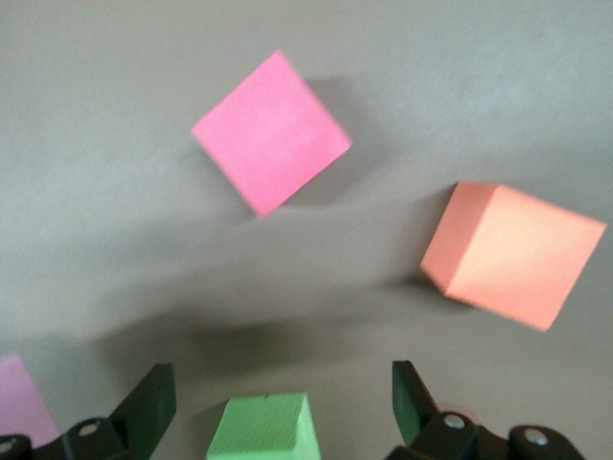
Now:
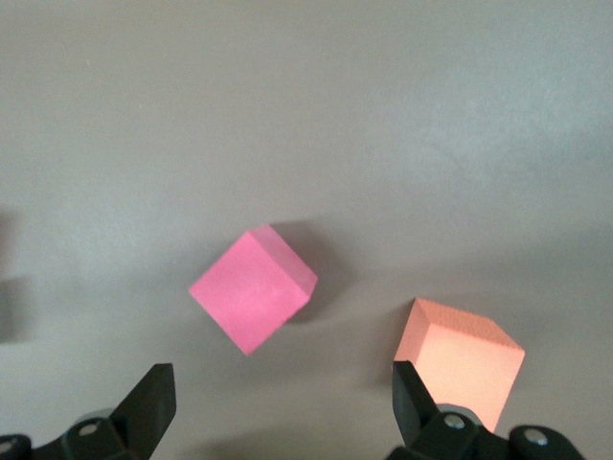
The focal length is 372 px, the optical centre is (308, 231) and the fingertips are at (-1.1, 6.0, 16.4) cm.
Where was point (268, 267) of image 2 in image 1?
[300, 102]
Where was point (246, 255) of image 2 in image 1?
[272, 84]
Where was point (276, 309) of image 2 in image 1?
[305, 158]
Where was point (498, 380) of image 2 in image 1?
[568, 260]
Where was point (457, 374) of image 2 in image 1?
[520, 250]
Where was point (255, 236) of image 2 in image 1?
[284, 62]
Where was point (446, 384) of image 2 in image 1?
[506, 263]
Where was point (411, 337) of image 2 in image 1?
[457, 218]
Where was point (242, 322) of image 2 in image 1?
[260, 173]
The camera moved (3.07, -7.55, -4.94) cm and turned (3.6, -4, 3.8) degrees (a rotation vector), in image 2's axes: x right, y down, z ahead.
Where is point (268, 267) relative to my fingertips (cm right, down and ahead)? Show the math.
Match in image 1: (300, 102)
Lens distortion: small
With the camera's turn undone = (300, 102) rotated by (-3.6, 4, -3.8) degrees = (318, 128)
Disparity in y = 128 - 267 = -139 px
Pixels from centre = 128 - 231 = -103 px
Depth = (focal length * move down - pixels from centre * move ahead) / disparity = (372 * (-7.55) - (-103) * (-4.94)) / (-139) = (-2808.6 - 508.82) / (-139) = -3317.42 / (-139) = 23.9 cm
Right of the camera = (x - centre x) * depth / focal length = (268 - 308) * 23.9 / 372 = -2.6 cm
Down from the camera = (y - centre y) * depth / focal length = (267 - 231) * 23.9 / 372 = 2.3 cm
Offset = (right, down, depth) - fingertips = (-2.6, 2.3, 23.9) - (-1.1, 6.0, 16.4) = (-1.5, -3.7, 7.5) cm
Is that point where the fingertips would close? no
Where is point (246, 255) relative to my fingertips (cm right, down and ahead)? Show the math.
Match in image 1: (272, 84)
Lens distortion: small
With the camera's turn undone = (272, 84) rotated by (-3.6, 4, -3.8) degrees = (290, 113)
Disparity in y = 113 - 255 = -142 px
Pixels from centre = 113 - 231 = -118 px
Depth = (focal length * move down - pixels from centre * move ahead) / disparity = (372 * (-7.55) - (-118) * (-4.94)) / (-142) = (-2808.6 - 582.92) / (-142) = -3391.52 / (-142) = 23.9 cm
Right of the camera = (x - centre x) * depth / focal length = (246 - 308) * 23.9 / 372 = -4.0 cm
Down from the camera = (y - centre y) * depth / focal length = (255 - 231) * 23.9 / 372 = 1.5 cm
Offset = (right, down, depth) - fingertips = (-4.0, 1.5, 23.9) - (-1.1, 6.0, 16.4) = (-2.9, -4.5, 7.5) cm
Is that point where the fingertips would close? no
